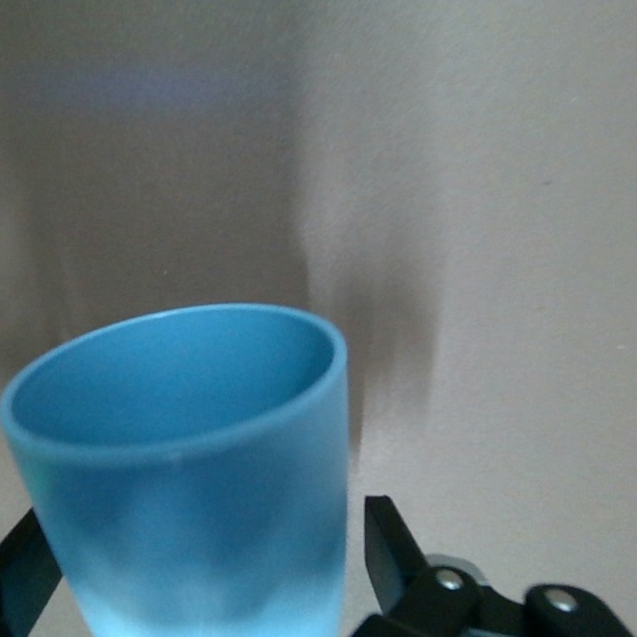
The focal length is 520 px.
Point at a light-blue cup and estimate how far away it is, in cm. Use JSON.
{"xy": [142, 494], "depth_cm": 9.5}
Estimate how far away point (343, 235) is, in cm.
14.6
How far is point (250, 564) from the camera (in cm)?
10.6
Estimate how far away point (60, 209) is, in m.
0.144
